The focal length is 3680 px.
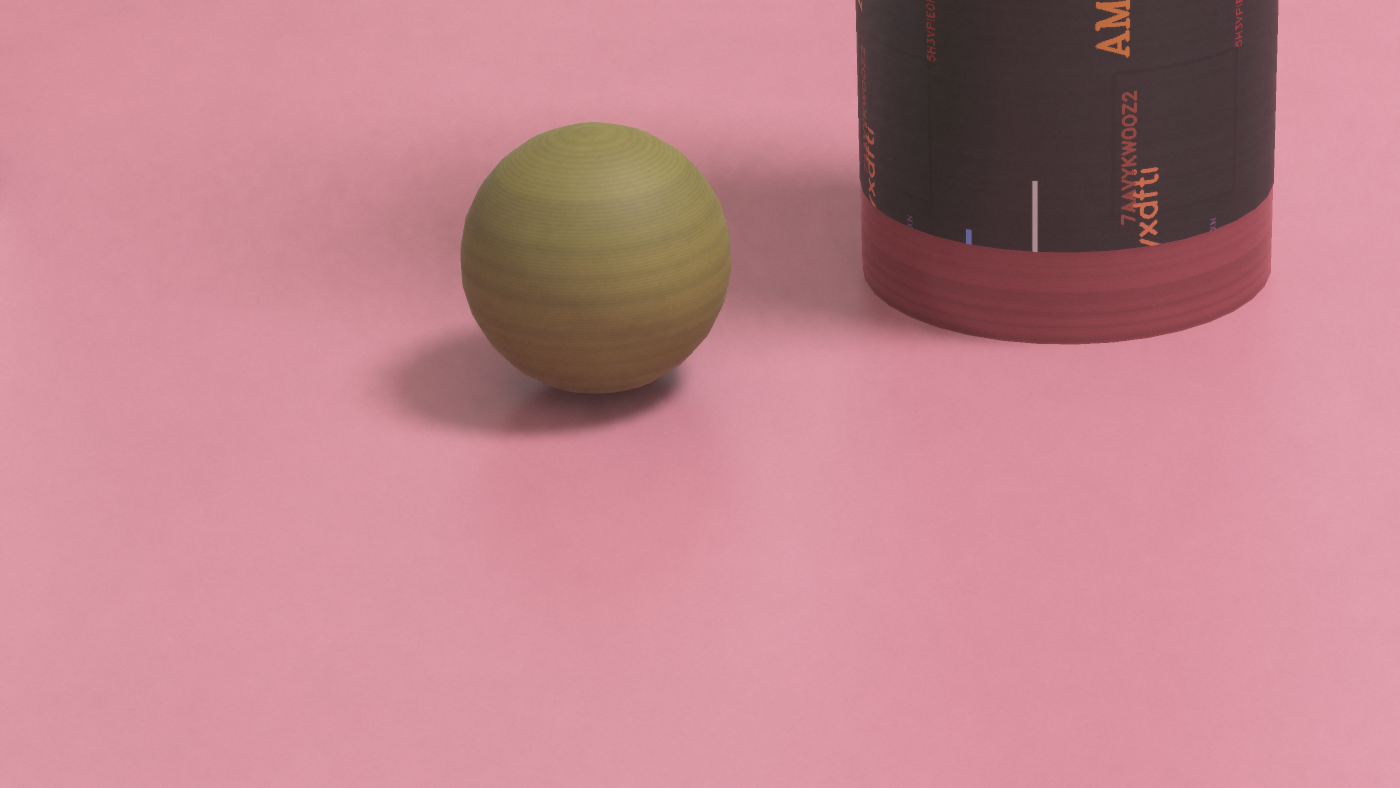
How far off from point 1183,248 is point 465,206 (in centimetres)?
13.0

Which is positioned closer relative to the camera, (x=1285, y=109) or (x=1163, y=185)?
(x=1163, y=185)

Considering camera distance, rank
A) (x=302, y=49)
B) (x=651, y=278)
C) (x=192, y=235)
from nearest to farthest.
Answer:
(x=651, y=278), (x=192, y=235), (x=302, y=49)

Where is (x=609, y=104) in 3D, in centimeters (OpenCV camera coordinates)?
(-1.6, -5.2, 66.0)

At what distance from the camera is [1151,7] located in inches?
21.02

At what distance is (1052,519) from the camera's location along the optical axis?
501mm

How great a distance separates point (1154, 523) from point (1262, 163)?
85 mm

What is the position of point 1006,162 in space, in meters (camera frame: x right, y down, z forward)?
(0.045, -0.034, 0.545)

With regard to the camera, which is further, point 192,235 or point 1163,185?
point 192,235

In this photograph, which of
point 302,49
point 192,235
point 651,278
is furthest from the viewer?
point 302,49

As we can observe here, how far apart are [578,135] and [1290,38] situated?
0.643 feet

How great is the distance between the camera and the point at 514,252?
1.719 ft

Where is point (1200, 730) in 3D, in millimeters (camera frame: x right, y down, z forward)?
(61, 41, 447)

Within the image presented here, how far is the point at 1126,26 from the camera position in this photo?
21.03 inches

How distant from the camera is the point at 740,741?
0.449 m

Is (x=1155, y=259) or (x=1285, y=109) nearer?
(x=1155, y=259)

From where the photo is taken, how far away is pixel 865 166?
570 mm

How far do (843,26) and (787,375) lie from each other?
161 mm

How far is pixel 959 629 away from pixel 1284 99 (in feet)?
0.675

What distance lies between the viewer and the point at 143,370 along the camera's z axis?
1.836 ft

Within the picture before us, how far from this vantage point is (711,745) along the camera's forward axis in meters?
0.448

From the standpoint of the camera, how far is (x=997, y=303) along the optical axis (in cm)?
55.5

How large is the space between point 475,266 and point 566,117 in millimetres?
128
